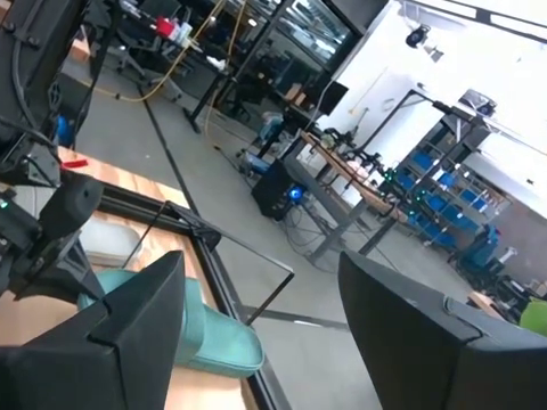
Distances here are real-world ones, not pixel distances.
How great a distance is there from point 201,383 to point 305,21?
5274 mm

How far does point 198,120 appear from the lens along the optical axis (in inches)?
196.59

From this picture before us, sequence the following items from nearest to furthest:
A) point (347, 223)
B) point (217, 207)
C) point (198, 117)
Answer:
1. point (217, 207)
2. point (347, 223)
3. point (198, 117)

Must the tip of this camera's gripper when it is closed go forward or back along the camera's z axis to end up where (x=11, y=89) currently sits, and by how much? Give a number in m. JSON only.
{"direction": "forward", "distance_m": 0.207}

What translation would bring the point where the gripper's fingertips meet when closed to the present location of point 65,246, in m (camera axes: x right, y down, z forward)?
(-0.188, 0.020, 0.209)

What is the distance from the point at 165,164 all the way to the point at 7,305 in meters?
2.961

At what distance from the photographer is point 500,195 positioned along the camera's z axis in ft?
16.074

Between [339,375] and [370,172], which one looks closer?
[339,375]

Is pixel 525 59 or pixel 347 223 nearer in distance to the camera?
pixel 347 223

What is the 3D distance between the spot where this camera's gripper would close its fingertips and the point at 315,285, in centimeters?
319.5

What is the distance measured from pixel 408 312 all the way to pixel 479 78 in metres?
5.565

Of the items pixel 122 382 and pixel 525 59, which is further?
pixel 525 59

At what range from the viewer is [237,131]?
5.316m

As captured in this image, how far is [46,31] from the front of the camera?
0.319 metres

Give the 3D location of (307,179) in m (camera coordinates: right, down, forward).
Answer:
(0.327, -0.261, 3.811)

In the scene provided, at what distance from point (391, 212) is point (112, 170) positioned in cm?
314.4

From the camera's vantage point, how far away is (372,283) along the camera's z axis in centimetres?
8.8

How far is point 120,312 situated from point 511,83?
541.5 cm

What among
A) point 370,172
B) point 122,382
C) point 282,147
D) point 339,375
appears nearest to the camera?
point 122,382

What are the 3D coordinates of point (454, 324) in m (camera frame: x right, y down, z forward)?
(0.031, 0.020, 0.067)

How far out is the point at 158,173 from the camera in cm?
301.1

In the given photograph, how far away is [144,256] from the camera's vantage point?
624 mm

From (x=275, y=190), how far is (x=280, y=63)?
2.053m

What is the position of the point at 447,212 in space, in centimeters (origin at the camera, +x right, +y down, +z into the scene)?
(226.9, 9.5, 512.9)

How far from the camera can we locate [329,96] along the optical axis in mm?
4251

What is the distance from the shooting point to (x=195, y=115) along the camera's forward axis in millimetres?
4888

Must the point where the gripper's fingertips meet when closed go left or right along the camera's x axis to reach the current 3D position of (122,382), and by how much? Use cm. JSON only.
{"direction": "left", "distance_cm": 2.5}
